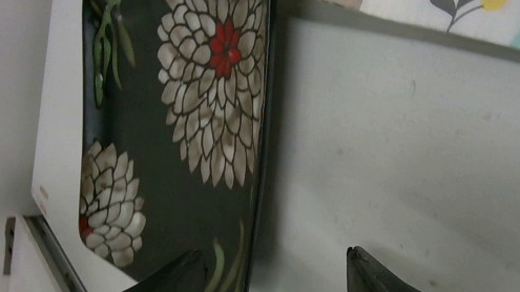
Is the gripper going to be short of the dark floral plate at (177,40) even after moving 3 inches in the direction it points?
yep
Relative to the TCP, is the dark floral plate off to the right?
nope
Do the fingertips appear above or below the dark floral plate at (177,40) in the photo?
below
